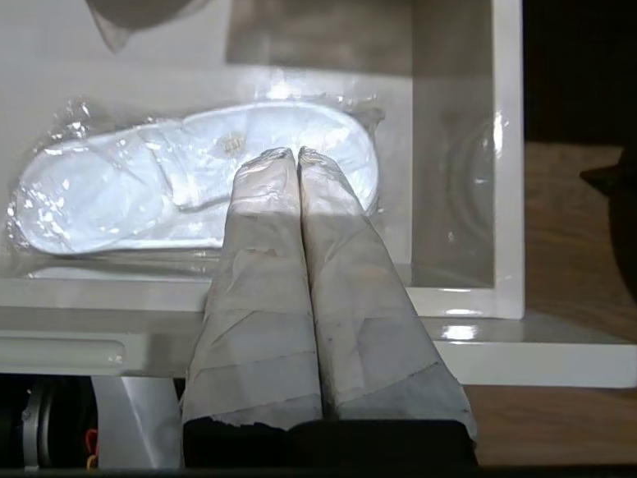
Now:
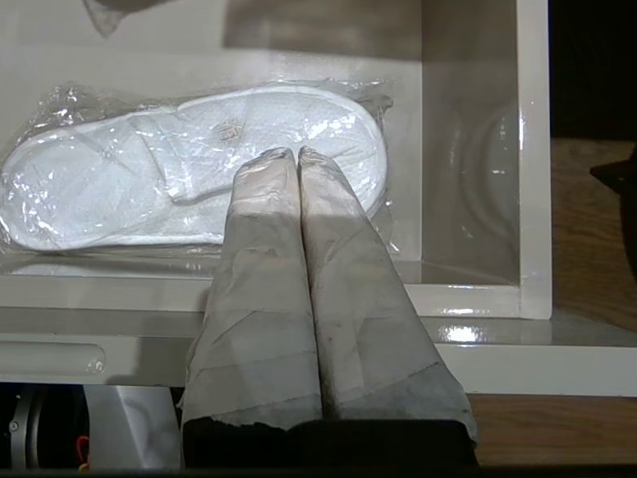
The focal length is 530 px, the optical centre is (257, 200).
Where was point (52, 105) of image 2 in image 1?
[65, 118]
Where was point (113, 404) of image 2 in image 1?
[120, 395]
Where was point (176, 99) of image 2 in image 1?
[182, 113]
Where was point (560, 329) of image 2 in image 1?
[530, 328]
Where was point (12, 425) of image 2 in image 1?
[25, 414]
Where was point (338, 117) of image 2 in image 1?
[334, 130]
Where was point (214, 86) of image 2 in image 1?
[217, 100]
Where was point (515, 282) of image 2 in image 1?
[490, 284]
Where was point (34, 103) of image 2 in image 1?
[49, 115]
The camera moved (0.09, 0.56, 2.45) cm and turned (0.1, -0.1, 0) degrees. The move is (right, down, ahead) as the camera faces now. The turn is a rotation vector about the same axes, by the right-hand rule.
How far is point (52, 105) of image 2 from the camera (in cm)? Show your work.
In image 1: (65, 118)
Lens distortion: small
Without the rotation = (65, 118) rotated by (-0.1, 0.1, 0) degrees = (66, 119)
Disparity in x = 66 − 52 = 14 px
Pixels from centre = 66 − 257 = -191 px
Depth = (focal length × move right − pixels from centre × move ahead) / disparity = (530 × 0.09 − (-191) × 2.45) / 14 = (47.7 − (-467.95)) / 14 = 515.65 / 14 = 36.8 cm
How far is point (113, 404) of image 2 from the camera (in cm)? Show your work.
In image 1: (120, 395)
Lens distortion: small
Without the rotation = (120, 395) rotated by (-0.1, 0.1, 0) degrees = (121, 396)
Disparity in x = 121 − 113 = 8 px, too small to triangulate
Estimated depth ≈ 49.3 cm
